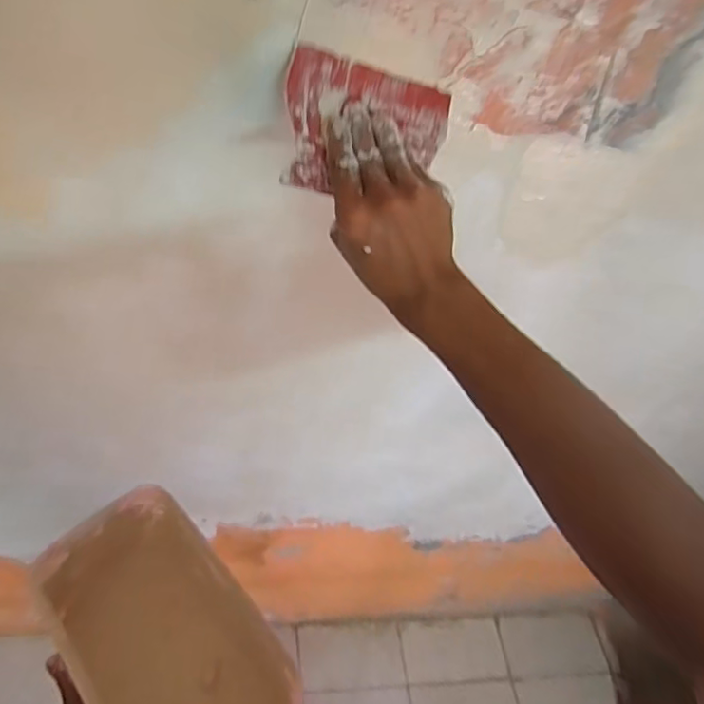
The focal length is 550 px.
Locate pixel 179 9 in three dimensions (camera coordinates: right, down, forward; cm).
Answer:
(-11.4, -22.6, 31.6)

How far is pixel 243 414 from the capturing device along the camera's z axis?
0.793 meters

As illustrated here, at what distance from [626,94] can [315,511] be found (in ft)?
2.857

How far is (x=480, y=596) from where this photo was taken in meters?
1.945

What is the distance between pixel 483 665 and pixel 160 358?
1.636 meters

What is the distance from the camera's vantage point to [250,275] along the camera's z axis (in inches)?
20.40

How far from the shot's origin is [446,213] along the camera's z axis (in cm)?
35.1

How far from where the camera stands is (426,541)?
1.318 m

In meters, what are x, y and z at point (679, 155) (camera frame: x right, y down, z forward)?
(0.274, -0.175, 0.495)

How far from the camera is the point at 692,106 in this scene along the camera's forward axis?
452 millimetres

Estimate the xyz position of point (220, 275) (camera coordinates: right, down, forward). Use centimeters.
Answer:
(-13.0, -7.7, 51.5)

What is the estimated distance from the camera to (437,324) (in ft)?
1.188

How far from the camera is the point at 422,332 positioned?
370 millimetres

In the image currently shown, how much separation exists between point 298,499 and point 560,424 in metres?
0.755

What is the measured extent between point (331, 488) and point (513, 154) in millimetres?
721

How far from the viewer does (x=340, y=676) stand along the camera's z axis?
1.784 metres

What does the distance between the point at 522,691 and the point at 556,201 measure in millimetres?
1725

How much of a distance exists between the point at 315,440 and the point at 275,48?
0.643m
